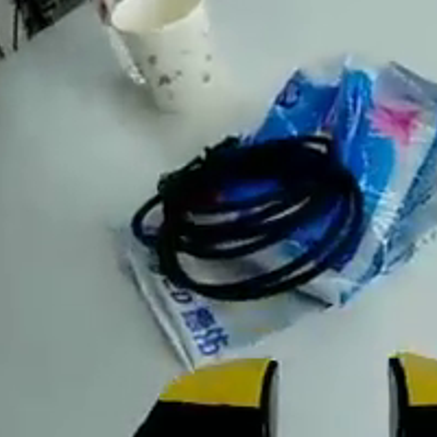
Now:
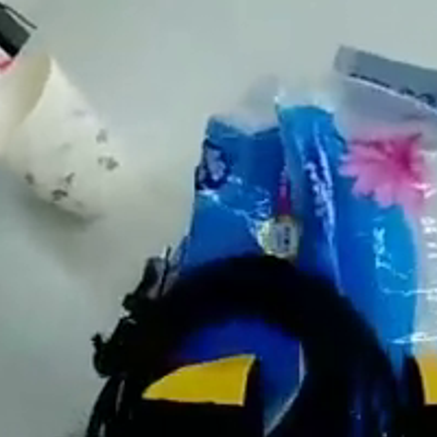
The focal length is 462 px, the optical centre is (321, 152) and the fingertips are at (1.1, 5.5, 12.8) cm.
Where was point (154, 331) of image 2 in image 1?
[213, 175]
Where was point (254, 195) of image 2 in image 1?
[309, 117]
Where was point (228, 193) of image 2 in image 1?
[293, 112]
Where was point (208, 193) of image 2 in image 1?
[280, 109]
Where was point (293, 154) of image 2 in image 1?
[343, 97]
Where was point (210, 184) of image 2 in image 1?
[283, 105]
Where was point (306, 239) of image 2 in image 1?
[336, 140]
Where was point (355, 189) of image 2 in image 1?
[370, 126]
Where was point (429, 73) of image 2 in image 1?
[436, 86]
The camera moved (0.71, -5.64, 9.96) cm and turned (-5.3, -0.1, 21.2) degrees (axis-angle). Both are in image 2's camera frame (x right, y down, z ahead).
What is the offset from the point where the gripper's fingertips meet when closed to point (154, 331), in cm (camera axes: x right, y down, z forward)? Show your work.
Match in image 1: (213, 175)
Lens distortion: too large to triangulate
Depth by eye ≈ 15.6 cm
Right of the camera ≈ -6.3 cm
Down from the camera ≈ 6.7 cm
From the fingertips = (right, down, depth) - fingertips = (-6.3, 6.7, 15.6) - (1.1, 5.5, 12.8) = (-7.4, 1.2, 2.8) cm
Between the fingers? no
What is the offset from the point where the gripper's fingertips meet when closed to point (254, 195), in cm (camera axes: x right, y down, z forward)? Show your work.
Match in image 1: (309, 117)
Lens distortion: small
With the camera's turn undone = (309, 117) rotated by (5.3, 0.1, -21.2) degrees = (290, 81)
Disparity in y = 81 - 195 = -114 px
Pixels from centre = 81 - 152 = -71 px
Depth = (focal length · move down - pixels from centre · move ahead) / disparity = (462 · (-5.64) - (-71) · 9.96) / (-114) = (-2605.68 - (-707.16)) / (-114) = -1898.52 / (-114) = 16.7 cm
Right of the camera = (x - centre x) · depth / focal length = (254 - 321) · 16.7 / 462 = -2.4 cm
Down from the camera = (y - centre y) · depth / focal length = (195 - 152) · 16.7 / 462 = 1.6 cm
From the fingertips = (right, down, depth) - fingertips = (-2.4, 1.6, 16.7) - (1.1, 5.5, 12.8) = (-3.5, -3.9, 3.9) cm
Between the fingers? no
